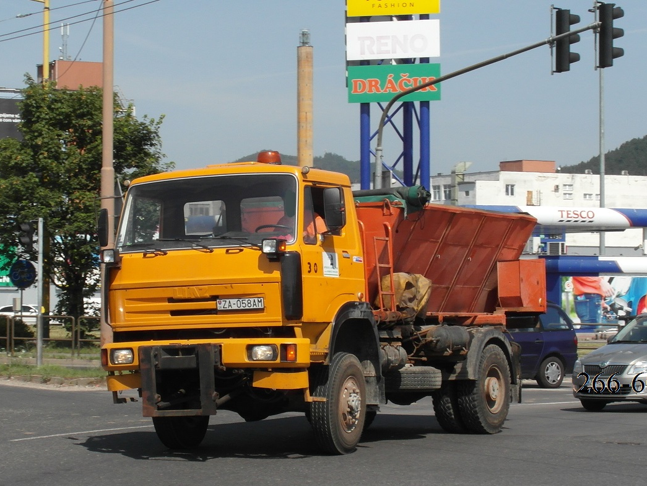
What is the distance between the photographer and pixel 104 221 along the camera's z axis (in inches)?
366

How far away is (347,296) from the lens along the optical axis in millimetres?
9149

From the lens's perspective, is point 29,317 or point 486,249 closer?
point 486,249

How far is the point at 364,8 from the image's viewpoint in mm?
31190

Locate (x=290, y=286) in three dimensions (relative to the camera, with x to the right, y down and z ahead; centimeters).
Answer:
(-29, 38, 815)

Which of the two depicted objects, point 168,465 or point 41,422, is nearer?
point 168,465

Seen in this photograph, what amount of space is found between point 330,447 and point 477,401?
295 centimetres

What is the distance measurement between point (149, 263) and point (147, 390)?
1208 millimetres

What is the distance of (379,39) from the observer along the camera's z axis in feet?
101

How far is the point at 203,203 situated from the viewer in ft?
29.4

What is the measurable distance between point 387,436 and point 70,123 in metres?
19.1

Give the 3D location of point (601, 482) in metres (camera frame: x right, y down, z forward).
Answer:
(2.35, 2.03, 7.74)

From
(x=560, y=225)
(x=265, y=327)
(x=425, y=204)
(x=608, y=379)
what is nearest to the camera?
(x=265, y=327)

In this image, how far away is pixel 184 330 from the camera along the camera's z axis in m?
8.59

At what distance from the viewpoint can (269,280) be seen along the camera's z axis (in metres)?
8.23

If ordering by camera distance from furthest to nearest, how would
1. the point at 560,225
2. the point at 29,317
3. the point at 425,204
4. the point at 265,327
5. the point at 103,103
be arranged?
the point at 560,225 → the point at 29,317 → the point at 103,103 → the point at 425,204 → the point at 265,327

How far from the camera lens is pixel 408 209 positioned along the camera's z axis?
10306 mm

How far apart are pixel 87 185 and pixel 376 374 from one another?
745 inches

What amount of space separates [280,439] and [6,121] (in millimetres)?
42376

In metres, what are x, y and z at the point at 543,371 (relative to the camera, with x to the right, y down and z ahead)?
(4.86, 2.83, 20.15)

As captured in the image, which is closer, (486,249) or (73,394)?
(486,249)

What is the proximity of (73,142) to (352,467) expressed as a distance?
68.7 feet

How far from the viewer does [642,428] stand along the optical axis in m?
11.9
